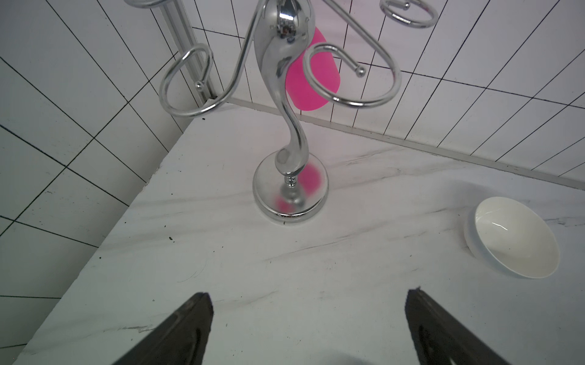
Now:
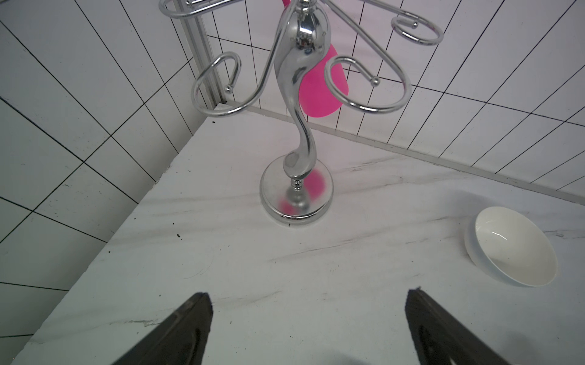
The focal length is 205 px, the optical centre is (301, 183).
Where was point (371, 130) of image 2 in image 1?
[367, 121]
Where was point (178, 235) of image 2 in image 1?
[170, 238]
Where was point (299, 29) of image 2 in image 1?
[279, 15]
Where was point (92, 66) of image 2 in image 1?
[67, 65]
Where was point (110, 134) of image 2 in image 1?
[92, 136]
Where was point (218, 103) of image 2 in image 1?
[208, 99]
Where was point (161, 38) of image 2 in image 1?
[142, 32]
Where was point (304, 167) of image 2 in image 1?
[296, 163]
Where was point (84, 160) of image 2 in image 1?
[66, 164]
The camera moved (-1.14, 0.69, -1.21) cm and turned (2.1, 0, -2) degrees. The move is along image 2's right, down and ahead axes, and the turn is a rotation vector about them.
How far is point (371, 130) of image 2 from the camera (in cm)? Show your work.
Same point in image 1: (367, 121)
Lens distortion: small
Corrected for the turn = (367, 121) rotated by (-2.1, 0, 2) degrees = (368, 131)
Disparity in x = 368 - 371 = -3 px, too small to triangulate
Estimated depth ≈ 50.2 cm
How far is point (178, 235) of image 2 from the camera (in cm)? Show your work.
Same point in image 1: (170, 238)
Lens distortion: small
Corrected for the turn = (170, 238) rotated by (-2.1, 0, 2) degrees = (167, 241)
Disparity in x = 167 - 178 = -11 px
Pixels from centre = 167 - 301 = -134 px
Depth = (focal length * move right - pixels from centre * move ahead) / disparity = (205 * (-1.14) - (-134) * (-1.21)) / (-11) = (-233.7 - 162.14) / (-11) = -395.84 / (-11) = 36.0 cm
